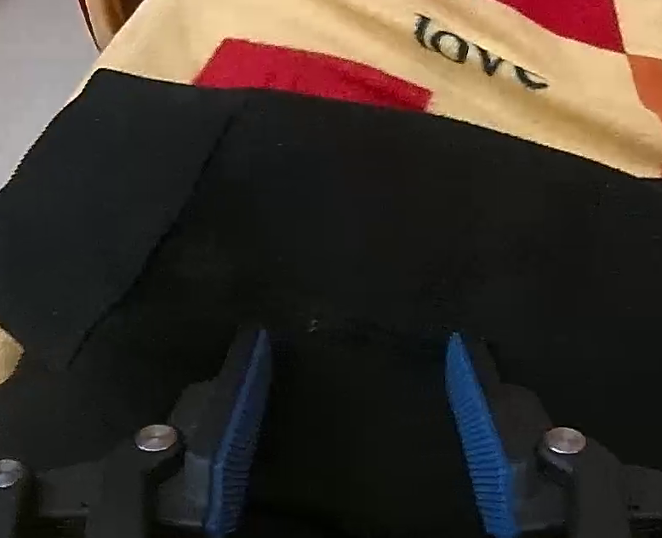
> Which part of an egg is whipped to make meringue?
The egg white
> How far away from the viewer does the point at (530, 323) sit?
0.124 metres
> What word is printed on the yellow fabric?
love
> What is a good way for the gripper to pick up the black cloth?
Pinch an edge or fold and lift gently
> Would you say the point at (510, 483) or the point at (651, 159) is farther from the camera?
the point at (651, 159)
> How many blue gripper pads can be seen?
Two
> Check the photo: how much farther is the spot seen at (532, 1) than the black pants seen at (448, 256)?
0.082 metres
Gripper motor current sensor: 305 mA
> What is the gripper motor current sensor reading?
The gripper motor current sensor reads 305 mA.
